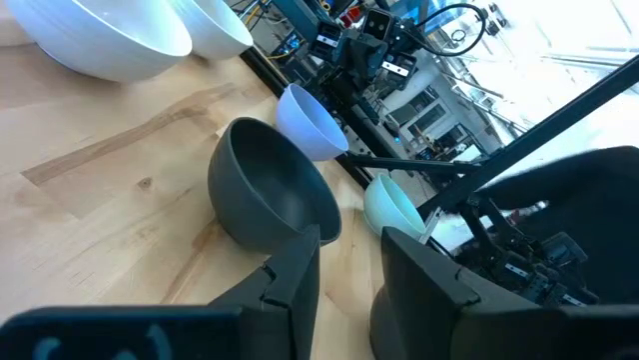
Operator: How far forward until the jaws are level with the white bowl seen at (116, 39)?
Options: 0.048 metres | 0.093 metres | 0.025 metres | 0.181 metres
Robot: 0.181 metres
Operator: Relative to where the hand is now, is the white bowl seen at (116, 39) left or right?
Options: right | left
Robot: left
